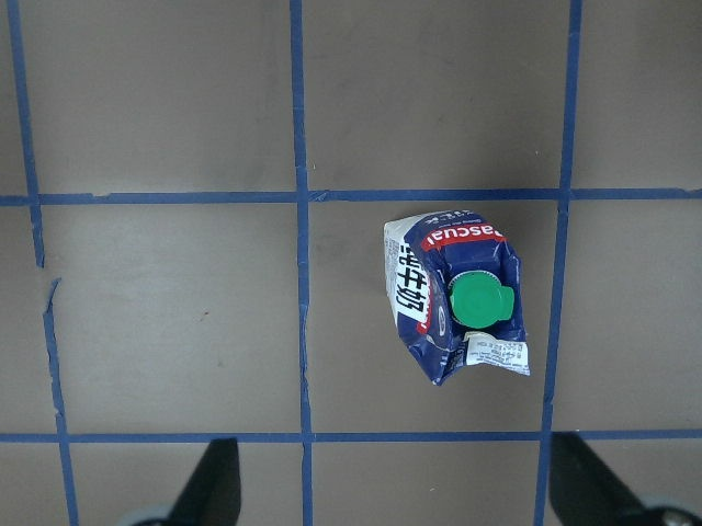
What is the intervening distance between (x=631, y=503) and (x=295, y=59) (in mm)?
414

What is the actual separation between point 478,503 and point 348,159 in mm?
373

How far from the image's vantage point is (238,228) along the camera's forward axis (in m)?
0.466

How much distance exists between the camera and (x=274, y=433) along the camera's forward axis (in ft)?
1.663

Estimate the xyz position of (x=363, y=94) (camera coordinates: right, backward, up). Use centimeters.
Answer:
(0.5, -44.3, 14.4)

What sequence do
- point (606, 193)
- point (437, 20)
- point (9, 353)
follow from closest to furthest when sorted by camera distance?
point (437, 20), point (606, 193), point (9, 353)

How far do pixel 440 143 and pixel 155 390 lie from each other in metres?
0.362

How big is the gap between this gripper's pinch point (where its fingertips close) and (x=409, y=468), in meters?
0.389

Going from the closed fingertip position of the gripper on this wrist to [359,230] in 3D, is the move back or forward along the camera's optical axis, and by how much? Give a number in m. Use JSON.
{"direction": "forward", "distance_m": 0.307}

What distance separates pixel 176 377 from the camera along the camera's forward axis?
0.495 m

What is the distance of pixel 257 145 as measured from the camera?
0.452m

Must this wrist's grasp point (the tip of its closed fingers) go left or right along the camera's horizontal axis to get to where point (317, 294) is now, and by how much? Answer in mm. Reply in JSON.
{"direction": "left", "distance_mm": 49}

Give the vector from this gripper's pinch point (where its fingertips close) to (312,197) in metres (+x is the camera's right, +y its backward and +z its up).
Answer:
(-0.052, -0.301, 0.116)

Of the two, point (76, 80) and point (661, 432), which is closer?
point (76, 80)

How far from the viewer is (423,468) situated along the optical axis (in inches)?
20.26

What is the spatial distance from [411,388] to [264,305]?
0.540ft

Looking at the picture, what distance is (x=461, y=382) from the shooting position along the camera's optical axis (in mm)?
496

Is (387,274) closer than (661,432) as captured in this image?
Yes

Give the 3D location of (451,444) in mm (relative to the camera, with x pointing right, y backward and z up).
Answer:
(94, -509, -186)

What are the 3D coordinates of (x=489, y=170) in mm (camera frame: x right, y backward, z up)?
(119, -456, 80)

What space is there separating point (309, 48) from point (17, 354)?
403 millimetres

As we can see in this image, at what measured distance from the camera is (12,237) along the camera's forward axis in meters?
0.469

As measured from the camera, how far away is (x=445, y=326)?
11.37 inches

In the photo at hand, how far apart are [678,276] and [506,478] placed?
0.851ft

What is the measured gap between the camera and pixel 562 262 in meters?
0.472

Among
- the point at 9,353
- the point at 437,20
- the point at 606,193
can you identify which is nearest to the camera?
the point at 437,20

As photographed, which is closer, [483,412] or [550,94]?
[550,94]
